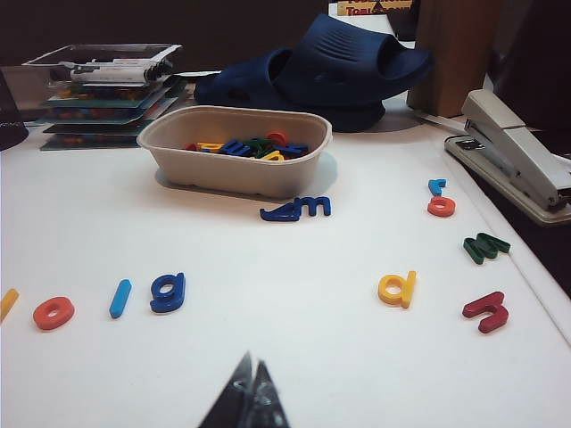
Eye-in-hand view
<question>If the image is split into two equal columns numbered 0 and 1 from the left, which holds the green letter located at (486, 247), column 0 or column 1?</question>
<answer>column 1</answer>
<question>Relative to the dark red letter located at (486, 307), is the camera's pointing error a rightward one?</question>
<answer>no</answer>
